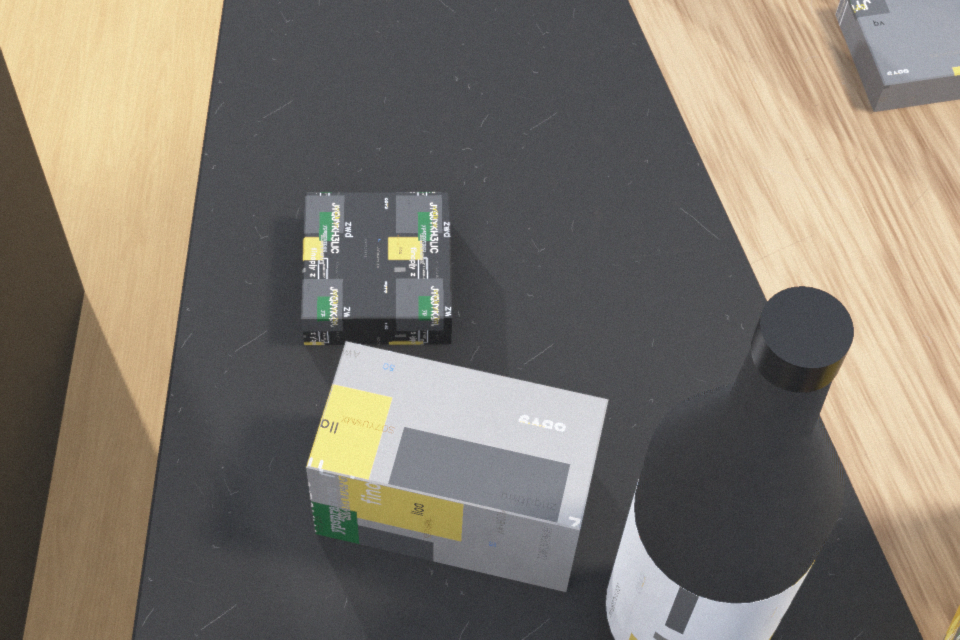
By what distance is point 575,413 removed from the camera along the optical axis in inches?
29.61

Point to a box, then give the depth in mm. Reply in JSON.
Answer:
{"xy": [454, 465], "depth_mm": 737}

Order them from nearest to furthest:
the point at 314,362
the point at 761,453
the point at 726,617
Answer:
the point at 761,453
the point at 726,617
the point at 314,362

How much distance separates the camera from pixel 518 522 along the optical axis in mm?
733

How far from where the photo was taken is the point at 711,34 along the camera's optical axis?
967 millimetres

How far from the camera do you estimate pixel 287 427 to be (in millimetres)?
832

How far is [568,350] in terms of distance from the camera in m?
0.859

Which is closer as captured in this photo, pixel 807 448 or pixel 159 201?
pixel 807 448

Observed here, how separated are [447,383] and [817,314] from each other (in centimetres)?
26.5

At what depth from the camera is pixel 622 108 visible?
0.938m

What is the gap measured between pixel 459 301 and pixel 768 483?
322mm

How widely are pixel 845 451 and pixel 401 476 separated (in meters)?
0.243

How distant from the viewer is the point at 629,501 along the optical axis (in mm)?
818

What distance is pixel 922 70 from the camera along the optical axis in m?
0.926

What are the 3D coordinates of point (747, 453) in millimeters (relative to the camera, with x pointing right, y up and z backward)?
(93, -47, -572)

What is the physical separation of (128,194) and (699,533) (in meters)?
1.126

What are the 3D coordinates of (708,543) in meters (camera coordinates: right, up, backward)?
(0.084, -0.082, -0.601)

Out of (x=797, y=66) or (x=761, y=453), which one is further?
(x=797, y=66)
